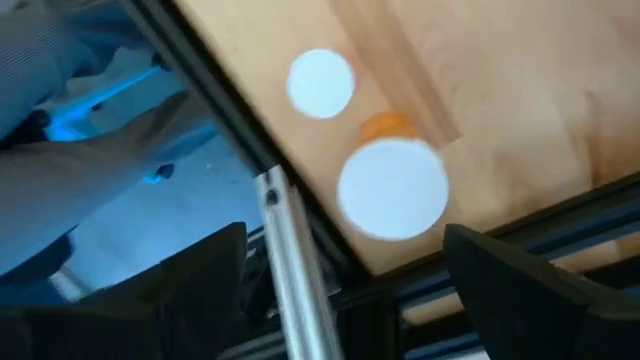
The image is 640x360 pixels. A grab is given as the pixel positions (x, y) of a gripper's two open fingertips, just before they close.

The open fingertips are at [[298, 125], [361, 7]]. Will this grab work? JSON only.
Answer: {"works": true}

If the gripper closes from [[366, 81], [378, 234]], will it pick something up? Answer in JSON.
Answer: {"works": true}

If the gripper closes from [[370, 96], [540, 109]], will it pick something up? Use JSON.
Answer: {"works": false, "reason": "slips"}

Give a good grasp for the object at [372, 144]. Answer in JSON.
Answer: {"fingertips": [[325, 167], [464, 162]]}

